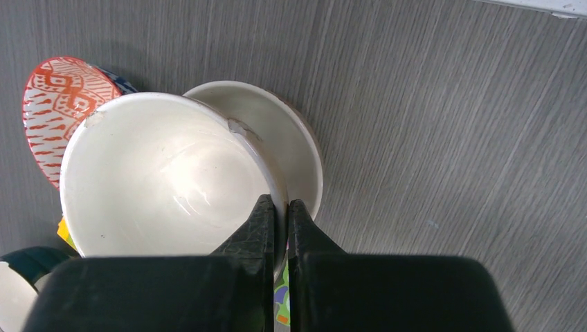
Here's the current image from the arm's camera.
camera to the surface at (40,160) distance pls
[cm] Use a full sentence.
In camera coordinates, the surface at (40,160) has a depth of 24.7 centimetres.

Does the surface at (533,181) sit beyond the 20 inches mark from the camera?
no

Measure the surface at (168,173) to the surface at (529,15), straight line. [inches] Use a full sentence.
The estimated distance from the surface at (529,15) to the surface at (168,173) is 9.0 inches.

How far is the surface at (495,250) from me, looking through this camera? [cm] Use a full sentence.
Seen from the camera, the surface at (495,250) lies at a depth of 20.7 centimetres.

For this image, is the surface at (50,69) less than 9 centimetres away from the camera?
no

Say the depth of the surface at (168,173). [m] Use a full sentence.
From the viewpoint of this photo, the surface at (168,173) is 0.180 metres away.

